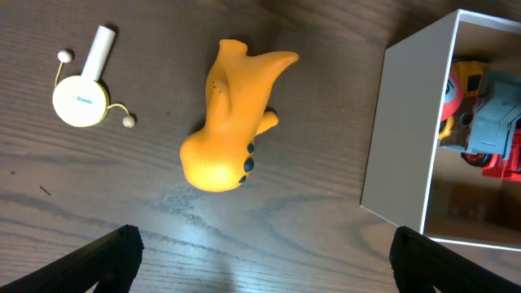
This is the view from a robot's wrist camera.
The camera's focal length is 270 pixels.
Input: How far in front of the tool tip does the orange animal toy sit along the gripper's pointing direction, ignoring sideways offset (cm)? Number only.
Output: 13.8
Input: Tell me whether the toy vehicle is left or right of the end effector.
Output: right
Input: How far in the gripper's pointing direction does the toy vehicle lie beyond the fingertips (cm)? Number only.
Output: 16.8
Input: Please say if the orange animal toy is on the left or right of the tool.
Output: left
